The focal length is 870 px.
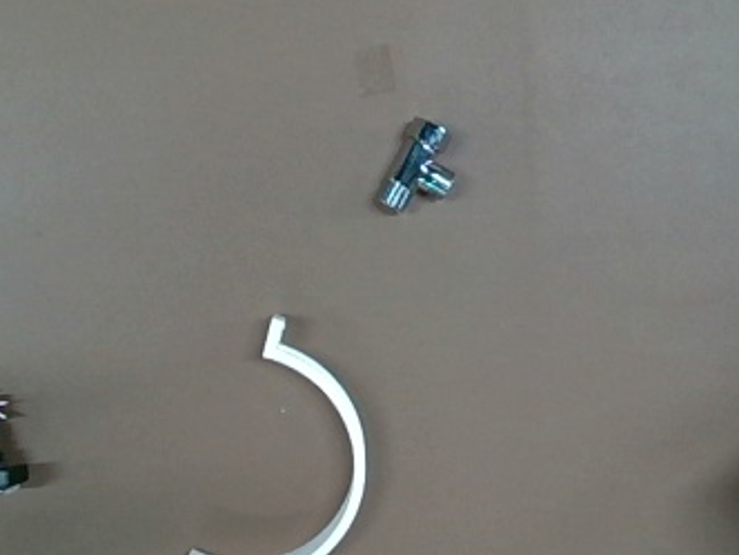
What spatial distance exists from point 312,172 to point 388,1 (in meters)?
0.117

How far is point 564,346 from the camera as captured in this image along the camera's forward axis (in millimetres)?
566

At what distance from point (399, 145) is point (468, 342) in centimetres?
13.4

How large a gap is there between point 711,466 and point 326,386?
0.266 meters

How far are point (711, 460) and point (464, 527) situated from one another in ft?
0.567

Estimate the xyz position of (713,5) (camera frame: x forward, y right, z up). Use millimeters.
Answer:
(551, 219, 173)

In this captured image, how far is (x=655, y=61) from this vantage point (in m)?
0.553

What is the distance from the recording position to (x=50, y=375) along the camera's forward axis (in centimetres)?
55.7

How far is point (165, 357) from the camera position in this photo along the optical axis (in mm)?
558

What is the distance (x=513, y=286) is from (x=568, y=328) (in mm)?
47

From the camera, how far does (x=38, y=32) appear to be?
1.772 ft

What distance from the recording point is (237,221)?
1.814 ft

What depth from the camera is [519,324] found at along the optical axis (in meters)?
0.564

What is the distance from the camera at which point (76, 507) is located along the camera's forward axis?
0.564 meters

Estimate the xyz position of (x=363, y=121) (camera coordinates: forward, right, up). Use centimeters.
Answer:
(55.0, -0.3, 9.8)

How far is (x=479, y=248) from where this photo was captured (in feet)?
1.834

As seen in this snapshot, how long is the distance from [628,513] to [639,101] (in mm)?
273

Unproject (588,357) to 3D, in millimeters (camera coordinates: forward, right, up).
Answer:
(567, 145, -53)
